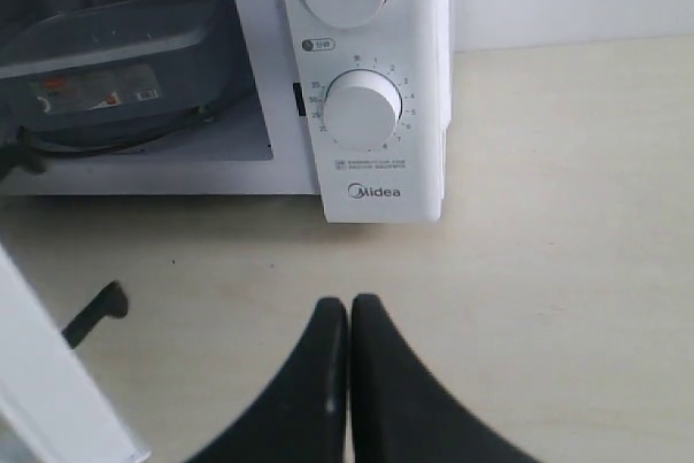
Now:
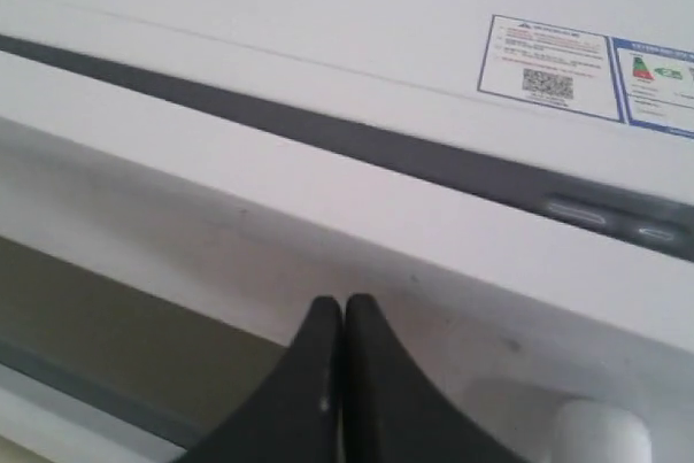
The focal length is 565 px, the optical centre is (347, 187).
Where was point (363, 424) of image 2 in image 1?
on the gripper
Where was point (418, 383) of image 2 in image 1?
on the gripper
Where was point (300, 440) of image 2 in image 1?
on the gripper
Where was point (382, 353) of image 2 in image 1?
on the gripper
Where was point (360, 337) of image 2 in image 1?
on the gripper
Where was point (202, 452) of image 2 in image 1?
on the gripper
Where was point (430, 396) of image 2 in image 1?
on the gripper
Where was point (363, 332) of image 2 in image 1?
on the gripper
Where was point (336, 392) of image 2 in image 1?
on the gripper
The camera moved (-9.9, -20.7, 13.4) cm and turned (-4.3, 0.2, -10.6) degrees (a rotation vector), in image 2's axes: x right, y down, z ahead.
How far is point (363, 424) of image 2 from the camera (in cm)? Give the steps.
Same point in image 1: it moves with the camera, so can't triangulate
Depth ≈ 7.9 cm
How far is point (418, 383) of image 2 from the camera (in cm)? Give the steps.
Same point in image 1: it moves with the camera, so can't triangulate
Depth ≈ 8.3 cm
